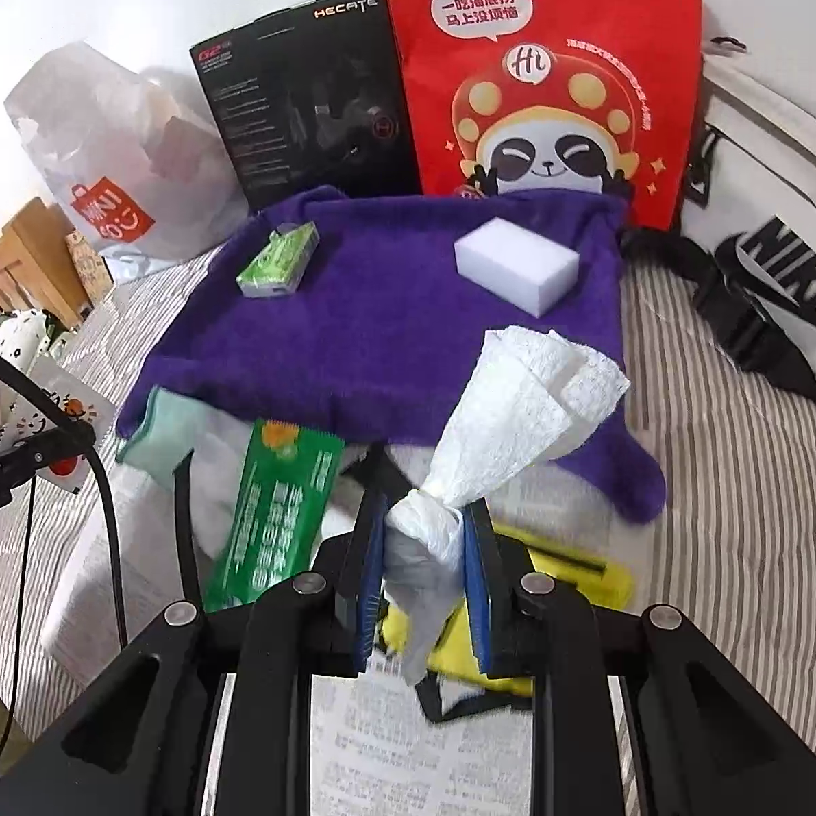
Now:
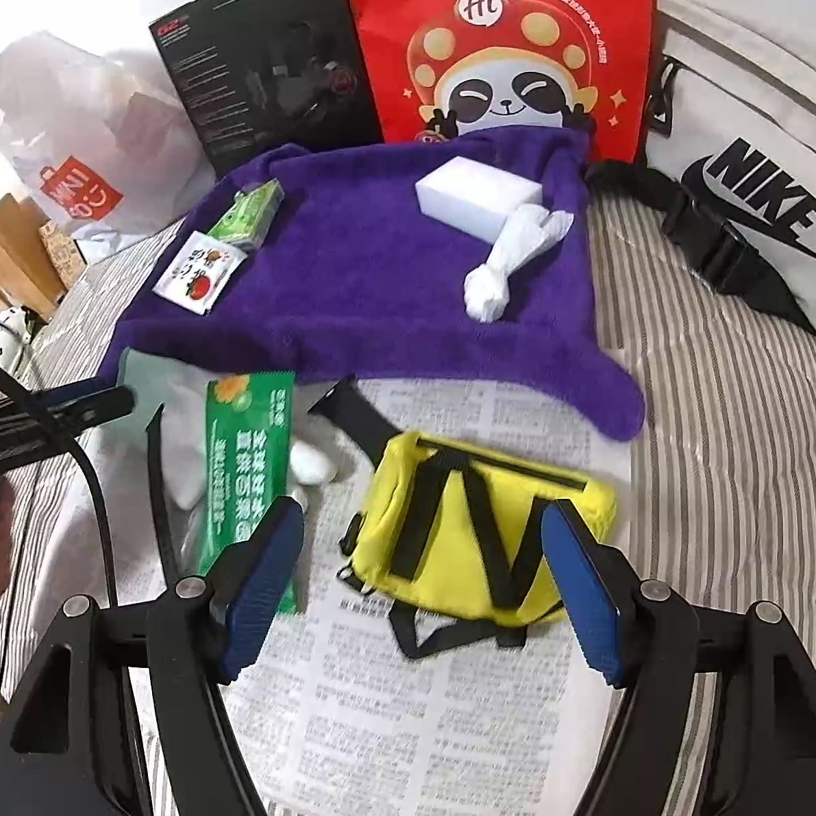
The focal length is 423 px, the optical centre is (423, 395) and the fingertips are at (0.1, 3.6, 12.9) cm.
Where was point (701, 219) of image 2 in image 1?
[731, 296]
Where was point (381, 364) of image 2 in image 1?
[416, 431]
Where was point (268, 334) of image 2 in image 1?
[304, 387]
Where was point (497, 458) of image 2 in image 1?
[523, 537]
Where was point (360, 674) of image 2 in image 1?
[379, 727]
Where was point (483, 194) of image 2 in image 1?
[520, 260]
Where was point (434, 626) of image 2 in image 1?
[456, 694]
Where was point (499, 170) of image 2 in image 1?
[536, 235]
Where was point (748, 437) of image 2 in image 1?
[759, 516]
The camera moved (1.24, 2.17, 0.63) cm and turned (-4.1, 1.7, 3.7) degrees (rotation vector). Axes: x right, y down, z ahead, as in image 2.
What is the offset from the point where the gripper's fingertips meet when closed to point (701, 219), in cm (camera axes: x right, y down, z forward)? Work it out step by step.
Match in image 1: (731, 296)
Lens distortion: too large to triangulate
Depth ≈ 22.9 cm
Right of the camera ≈ 19.4 cm
Down from the camera ≈ -12.3 cm
From the fingertips = (right, down, depth) - fingertips = (19.4, -12.3, 22.9) - (0.1, 3.6, 12.9) = (19.3, -15.9, 10.0) cm
Between the fingers? no
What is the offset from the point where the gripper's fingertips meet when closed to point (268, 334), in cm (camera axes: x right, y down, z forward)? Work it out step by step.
Match in image 1: (304, 387)
Lens distortion: too large to triangulate
Depth ≈ 23.2 cm
Right of the camera ≈ -9.0 cm
Down from the camera ≈ -3.6 cm
From the fingertips = (right, down, depth) - fingertips = (-9.0, -3.6, 23.2) - (0.1, 3.6, 12.9) = (-9.1, -7.2, 10.3) cm
Between the fingers? no
